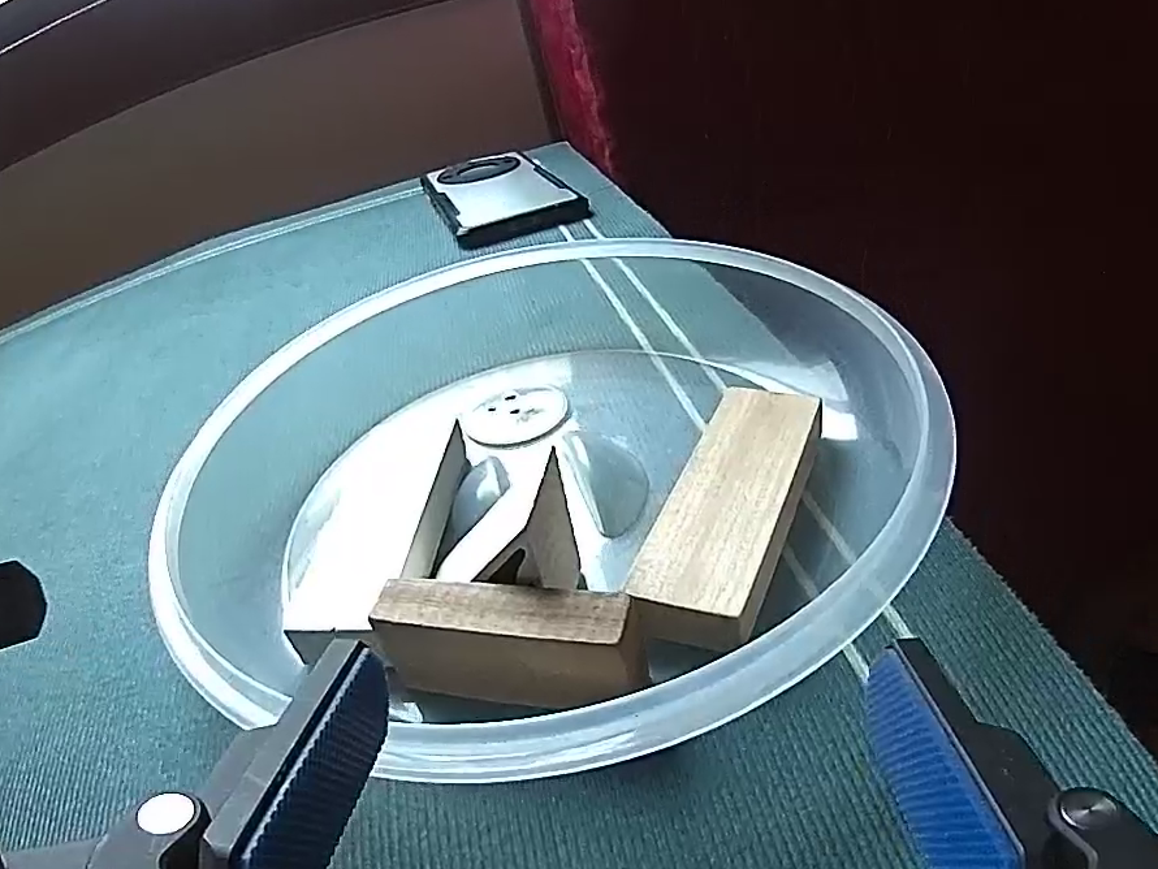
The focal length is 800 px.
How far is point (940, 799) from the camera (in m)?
0.09
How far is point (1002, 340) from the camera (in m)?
0.66
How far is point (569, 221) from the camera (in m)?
0.44
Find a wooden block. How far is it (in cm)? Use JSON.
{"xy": [703, 567], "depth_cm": 18.9}
